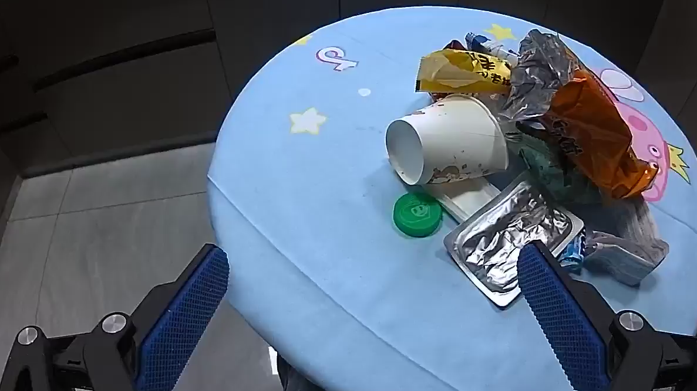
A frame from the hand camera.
- If the photo were a map with north at the top, would the green lid be north of the yellow wrapper?
A. no
B. yes
- A
- A caption banner slides in from one edge of the photo. From which edge, top or bottom, must it come to cover the green lid before the yellow wrapper?
A. top
B. bottom
- B
